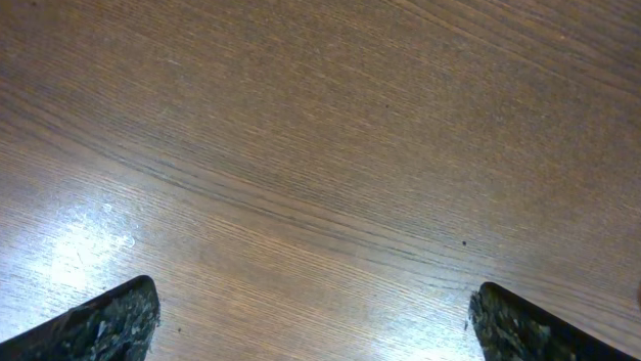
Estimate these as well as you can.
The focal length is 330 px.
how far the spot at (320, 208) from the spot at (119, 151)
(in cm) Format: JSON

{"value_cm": 14.9}

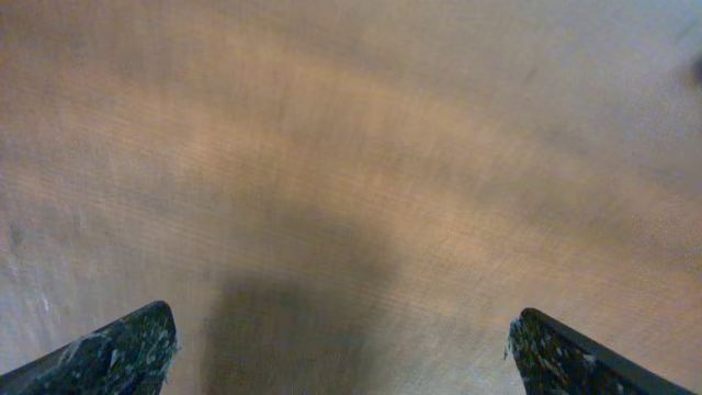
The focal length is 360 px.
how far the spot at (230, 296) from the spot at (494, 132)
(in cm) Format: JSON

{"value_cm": 13.6}

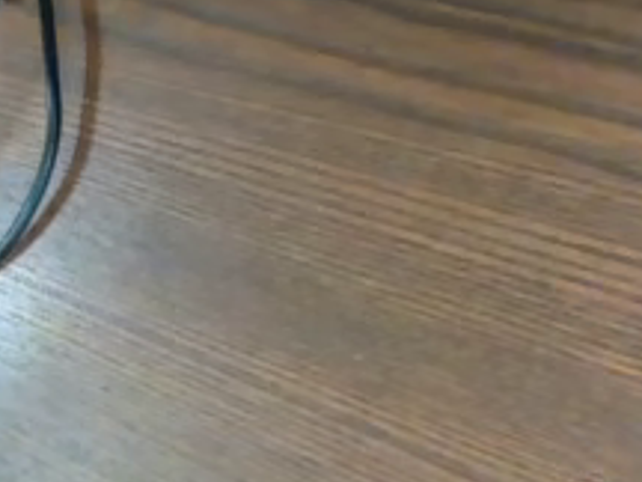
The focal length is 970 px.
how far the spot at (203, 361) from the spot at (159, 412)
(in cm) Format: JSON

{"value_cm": 2.0}

